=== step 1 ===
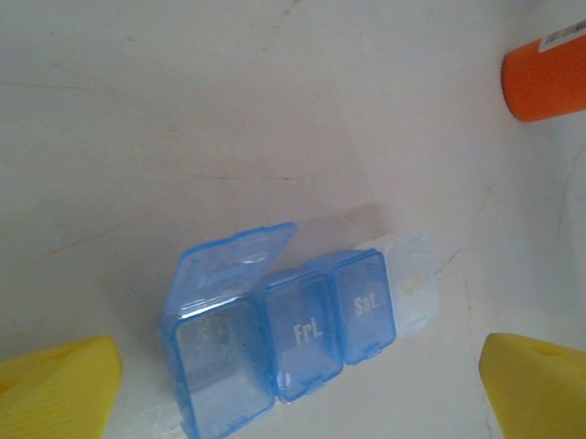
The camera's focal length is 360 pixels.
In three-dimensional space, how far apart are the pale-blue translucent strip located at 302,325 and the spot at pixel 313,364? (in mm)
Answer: 14 mm
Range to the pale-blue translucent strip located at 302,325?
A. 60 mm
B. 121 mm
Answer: B. 121 mm
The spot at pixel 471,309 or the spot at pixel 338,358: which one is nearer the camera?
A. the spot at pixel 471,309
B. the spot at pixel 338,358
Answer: B. the spot at pixel 338,358
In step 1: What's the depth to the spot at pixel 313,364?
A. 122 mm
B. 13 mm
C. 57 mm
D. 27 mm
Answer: A. 122 mm
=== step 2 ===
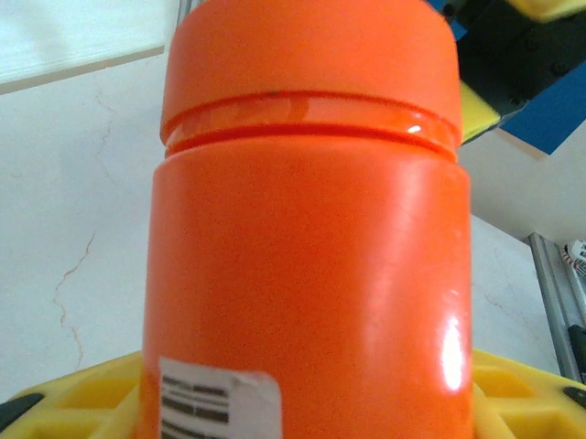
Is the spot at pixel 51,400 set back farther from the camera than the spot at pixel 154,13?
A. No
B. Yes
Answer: A. No
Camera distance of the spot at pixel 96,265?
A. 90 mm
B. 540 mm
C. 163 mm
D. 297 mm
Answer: D. 297 mm
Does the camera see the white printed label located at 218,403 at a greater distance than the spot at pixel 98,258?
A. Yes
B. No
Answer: B. No
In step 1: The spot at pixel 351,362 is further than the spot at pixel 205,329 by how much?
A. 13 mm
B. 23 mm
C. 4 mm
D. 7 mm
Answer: B. 23 mm
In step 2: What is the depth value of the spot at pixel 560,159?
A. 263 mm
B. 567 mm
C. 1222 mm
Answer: B. 567 mm
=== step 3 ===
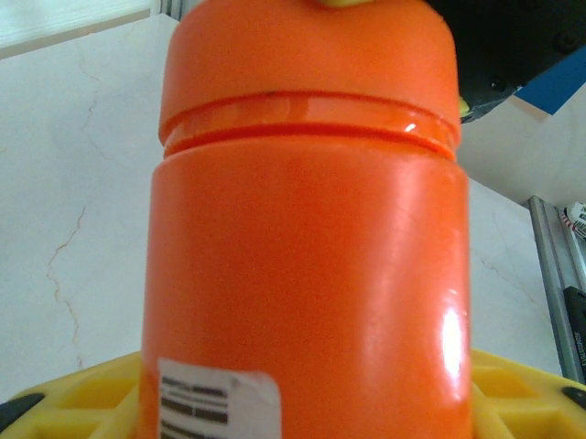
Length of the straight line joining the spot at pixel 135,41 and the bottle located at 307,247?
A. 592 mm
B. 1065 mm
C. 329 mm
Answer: A. 592 mm
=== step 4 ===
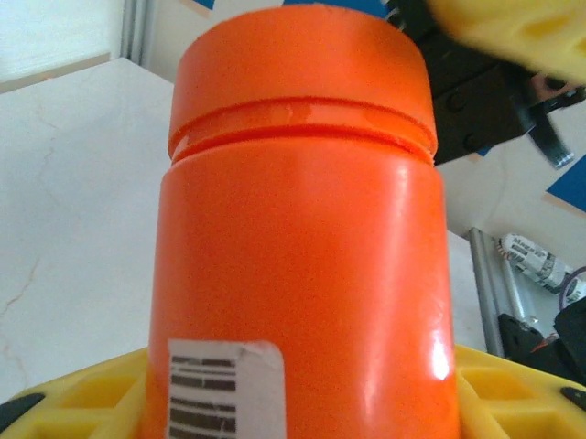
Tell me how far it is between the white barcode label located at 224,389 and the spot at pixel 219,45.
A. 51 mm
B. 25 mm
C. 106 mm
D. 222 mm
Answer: A. 51 mm
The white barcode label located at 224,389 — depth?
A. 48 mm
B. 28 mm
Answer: A. 48 mm
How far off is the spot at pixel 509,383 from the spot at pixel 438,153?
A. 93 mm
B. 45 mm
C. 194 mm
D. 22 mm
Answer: A. 93 mm
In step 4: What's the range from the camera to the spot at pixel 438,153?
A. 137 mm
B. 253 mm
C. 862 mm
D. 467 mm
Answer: A. 137 mm
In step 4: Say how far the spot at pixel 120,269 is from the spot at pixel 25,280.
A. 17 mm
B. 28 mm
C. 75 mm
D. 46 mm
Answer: C. 75 mm
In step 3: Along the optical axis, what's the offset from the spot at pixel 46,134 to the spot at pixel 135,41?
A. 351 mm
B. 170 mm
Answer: B. 170 mm
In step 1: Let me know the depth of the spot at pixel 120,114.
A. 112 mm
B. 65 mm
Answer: A. 112 mm
